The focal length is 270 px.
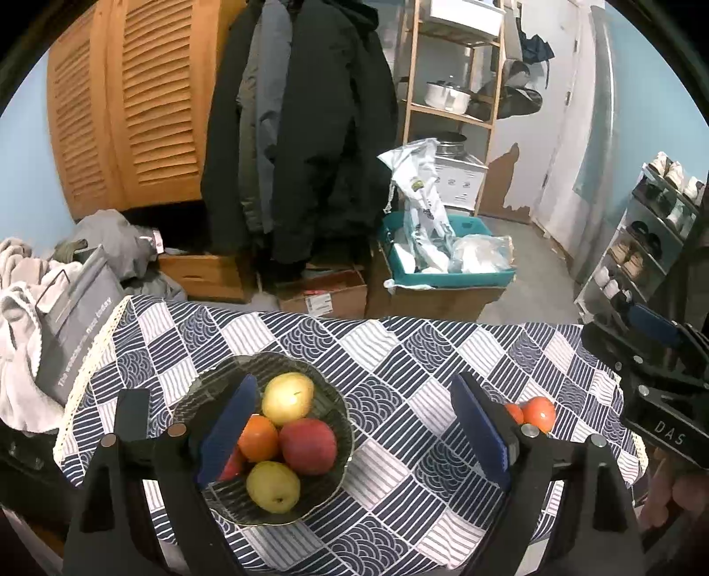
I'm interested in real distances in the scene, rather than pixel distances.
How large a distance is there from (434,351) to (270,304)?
68.6 centimetres

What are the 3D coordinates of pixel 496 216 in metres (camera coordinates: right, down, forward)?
(1.045, -0.603, 1.721)

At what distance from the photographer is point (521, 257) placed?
139.6cm

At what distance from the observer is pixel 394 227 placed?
74.6 cm

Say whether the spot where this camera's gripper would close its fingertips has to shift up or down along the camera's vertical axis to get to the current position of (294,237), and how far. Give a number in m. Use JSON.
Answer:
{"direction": "up", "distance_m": 0.179}

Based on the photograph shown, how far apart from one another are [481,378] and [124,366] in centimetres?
63.0

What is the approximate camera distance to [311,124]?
472 mm

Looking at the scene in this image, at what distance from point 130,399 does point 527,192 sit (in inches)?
88.89

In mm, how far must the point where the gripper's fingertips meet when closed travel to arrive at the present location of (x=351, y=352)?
294

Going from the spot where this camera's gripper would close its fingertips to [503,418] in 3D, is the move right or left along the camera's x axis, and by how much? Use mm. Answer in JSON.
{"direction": "right", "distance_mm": 51}

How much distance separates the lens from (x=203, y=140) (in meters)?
0.53

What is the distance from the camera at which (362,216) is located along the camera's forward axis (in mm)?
684

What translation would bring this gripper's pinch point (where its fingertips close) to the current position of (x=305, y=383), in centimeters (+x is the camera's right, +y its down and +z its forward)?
(-6.1, 7.3, 20.3)

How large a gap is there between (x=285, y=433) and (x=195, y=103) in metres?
0.73

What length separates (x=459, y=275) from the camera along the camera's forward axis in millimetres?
622

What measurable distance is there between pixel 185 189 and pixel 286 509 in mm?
787

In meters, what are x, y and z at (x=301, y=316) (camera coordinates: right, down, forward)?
(-0.088, 0.031, 0.462)

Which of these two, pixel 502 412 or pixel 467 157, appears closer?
pixel 502 412

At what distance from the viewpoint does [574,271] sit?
50.24 inches

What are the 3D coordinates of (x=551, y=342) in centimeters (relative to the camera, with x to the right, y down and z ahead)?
(42.0, 9.3, 45.5)

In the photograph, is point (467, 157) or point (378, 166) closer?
point (378, 166)

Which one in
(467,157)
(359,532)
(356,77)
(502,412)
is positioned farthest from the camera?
(467,157)

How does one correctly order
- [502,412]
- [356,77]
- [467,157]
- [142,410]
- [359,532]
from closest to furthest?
1. [502,412]
2. [359,532]
3. [142,410]
4. [356,77]
5. [467,157]

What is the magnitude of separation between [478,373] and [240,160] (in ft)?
2.13

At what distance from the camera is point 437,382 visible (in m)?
0.40

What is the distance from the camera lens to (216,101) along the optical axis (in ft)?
1.44

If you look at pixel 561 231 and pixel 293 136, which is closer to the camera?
pixel 293 136
